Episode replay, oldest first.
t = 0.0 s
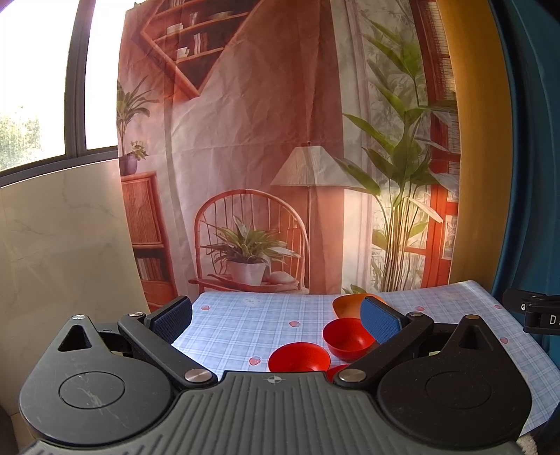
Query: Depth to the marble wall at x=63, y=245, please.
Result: 85.7 centimetres
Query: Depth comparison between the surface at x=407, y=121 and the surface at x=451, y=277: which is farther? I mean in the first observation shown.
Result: the surface at x=451, y=277
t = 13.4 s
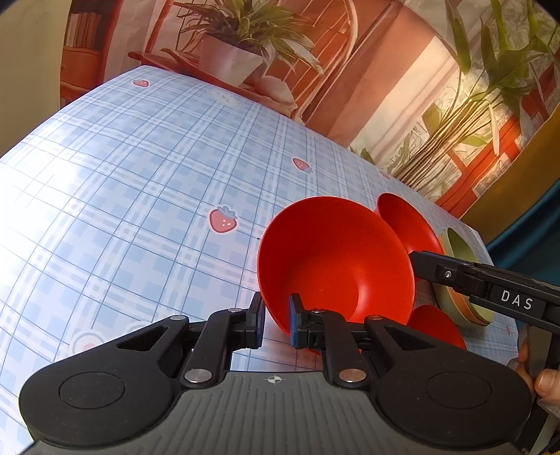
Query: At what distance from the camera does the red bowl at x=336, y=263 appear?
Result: 20.3 centimetres
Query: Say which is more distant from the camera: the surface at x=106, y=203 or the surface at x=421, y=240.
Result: the surface at x=421, y=240
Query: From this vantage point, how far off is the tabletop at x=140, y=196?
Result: 19.8 centimetres
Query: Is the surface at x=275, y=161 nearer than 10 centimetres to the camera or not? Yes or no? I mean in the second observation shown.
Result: no
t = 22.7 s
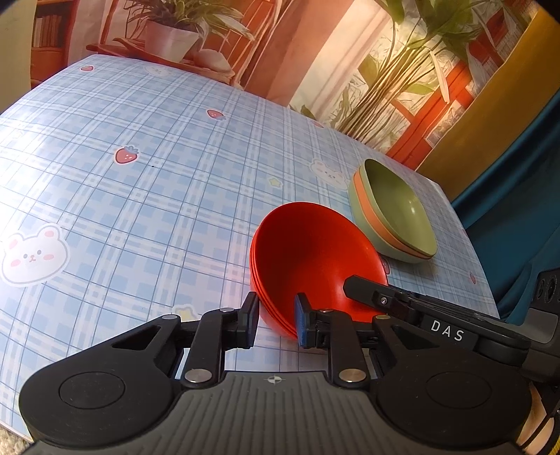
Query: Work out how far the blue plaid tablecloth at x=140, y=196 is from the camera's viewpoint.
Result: 21.6 centimetres
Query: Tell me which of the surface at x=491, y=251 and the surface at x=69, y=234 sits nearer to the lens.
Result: the surface at x=69, y=234
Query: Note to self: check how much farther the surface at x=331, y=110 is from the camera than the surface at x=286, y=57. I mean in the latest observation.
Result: 8.8 centimetres
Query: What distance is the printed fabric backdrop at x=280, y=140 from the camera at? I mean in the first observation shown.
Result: 76.3 centimetres
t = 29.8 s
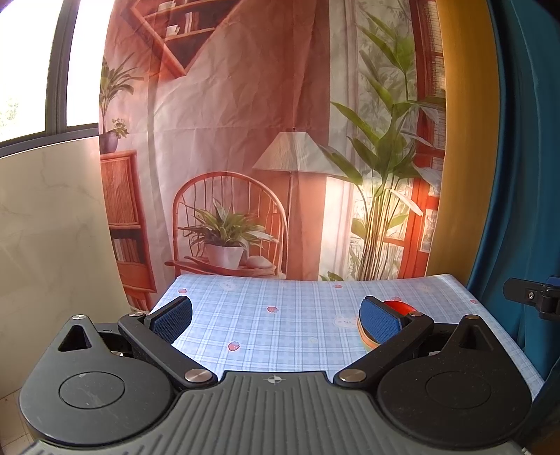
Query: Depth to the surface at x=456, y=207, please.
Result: 80.7 centimetres
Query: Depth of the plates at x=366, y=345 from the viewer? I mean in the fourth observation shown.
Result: 48.4 centimetres
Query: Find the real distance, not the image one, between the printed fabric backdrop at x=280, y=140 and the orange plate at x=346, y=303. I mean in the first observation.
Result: 51.2 centimetres
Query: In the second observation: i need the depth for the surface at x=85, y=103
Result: 23.3 centimetres
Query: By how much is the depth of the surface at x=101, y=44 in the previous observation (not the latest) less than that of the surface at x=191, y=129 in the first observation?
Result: 38.5 centimetres
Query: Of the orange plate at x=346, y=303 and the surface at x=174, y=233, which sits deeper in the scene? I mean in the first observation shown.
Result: the surface at x=174, y=233
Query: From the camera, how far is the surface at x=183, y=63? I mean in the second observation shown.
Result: 47.2 centimetres
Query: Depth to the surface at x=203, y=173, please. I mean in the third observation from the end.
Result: 24.7 centimetres
